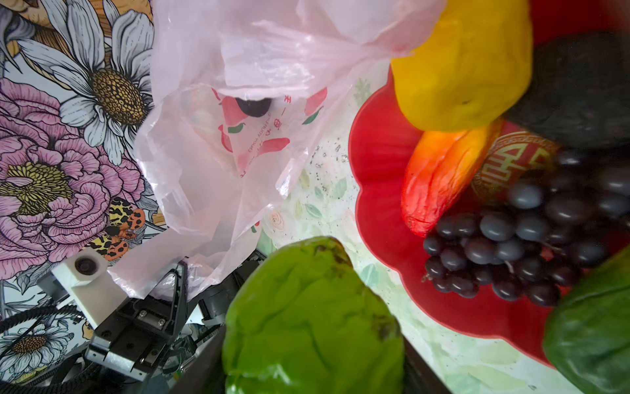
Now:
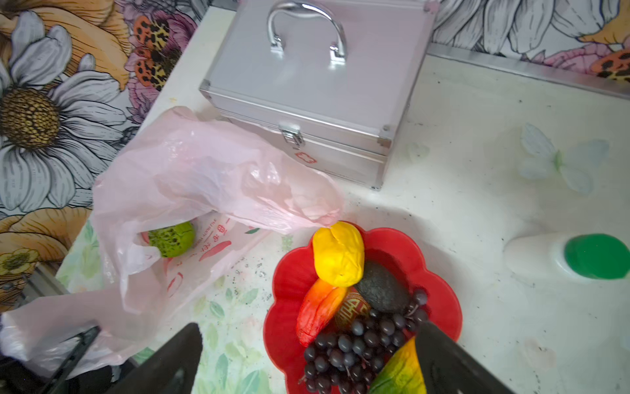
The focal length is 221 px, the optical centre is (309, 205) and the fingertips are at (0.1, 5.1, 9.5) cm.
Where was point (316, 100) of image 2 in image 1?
out of view
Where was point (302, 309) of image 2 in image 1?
[406, 189]
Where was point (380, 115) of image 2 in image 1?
out of view
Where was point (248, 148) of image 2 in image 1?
out of view
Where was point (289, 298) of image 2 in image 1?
[382, 179]
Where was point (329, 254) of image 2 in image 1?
[424, 65]
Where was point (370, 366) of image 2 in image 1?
[567, 256]
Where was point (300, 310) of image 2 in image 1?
[403, 191]
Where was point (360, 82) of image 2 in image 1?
out of view
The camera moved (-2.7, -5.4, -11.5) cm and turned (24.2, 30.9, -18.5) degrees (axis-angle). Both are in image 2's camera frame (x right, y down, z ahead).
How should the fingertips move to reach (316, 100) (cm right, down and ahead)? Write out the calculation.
Match in image 1: out of view, so can't triangulate
Estimated depth: about 23.9 cm
Right of the camera: about 0.8 cm
Down from the camera: about -10.7 cm
From the fingertips = (right, down, depth) - fingertips = (0.8, -10.7, 23.9) - (0.1, 5.1, 9.5) = (0.7, -15.8, 14.4) cm
Between the fingers? no
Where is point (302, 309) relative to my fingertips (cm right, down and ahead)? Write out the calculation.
Match in image 1: (406, 189)
Lens distortion: small
Corrected for the turn = (406, 189) rotated by (-24.2, -30.9, 18.5) degrees = (268, 297)
Disparity in x = 268 - 302 = -34 px
Pixels from centre = 268 - 309 = -41 px
Depth = (focal length * move right - pixels from centre * move ahead) / disparity = (221 * (-2.7) - (-41) * (-11.5)) / (-34) = (-596.7 - 471.5) / (-34) = -1068.2 / (-34) = 31.4 cm
Right of the camera: about -1.0 cm
Down from the camera: about 13.8 cm
From the fingertips = (right, down, depth) - fingertips = (-1.0, 13.8, 31.4) - (0.1, 5.1, 9.5) = (-1.1, 8.7, 21.9) cm
Between the fingers? no
